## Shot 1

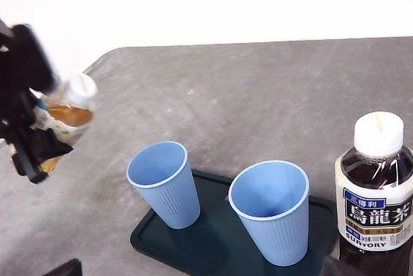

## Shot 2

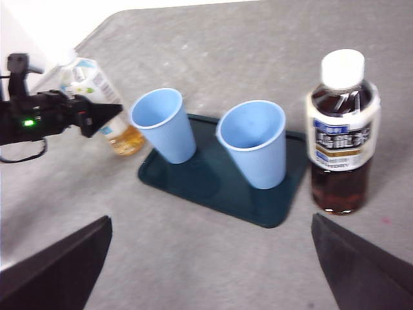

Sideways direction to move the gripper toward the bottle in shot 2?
Right.
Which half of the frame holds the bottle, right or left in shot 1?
Right.
